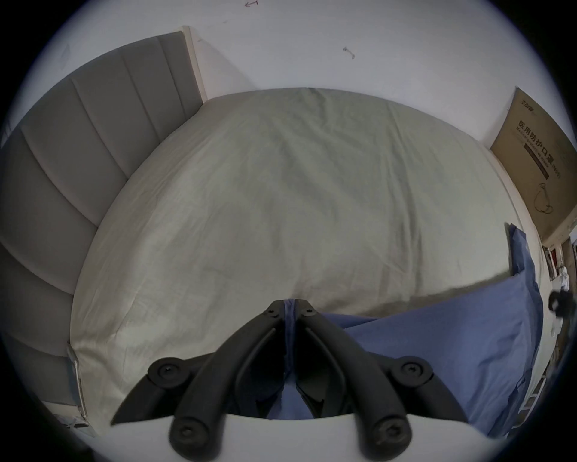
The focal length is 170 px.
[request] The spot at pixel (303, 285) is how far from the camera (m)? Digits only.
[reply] 0.155
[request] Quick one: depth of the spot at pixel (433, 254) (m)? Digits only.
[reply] 0.159
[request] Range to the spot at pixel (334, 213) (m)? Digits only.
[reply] 0.193
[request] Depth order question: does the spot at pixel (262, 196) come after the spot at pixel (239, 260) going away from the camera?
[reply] Yes.
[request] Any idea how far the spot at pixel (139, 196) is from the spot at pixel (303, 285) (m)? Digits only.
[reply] 0.333
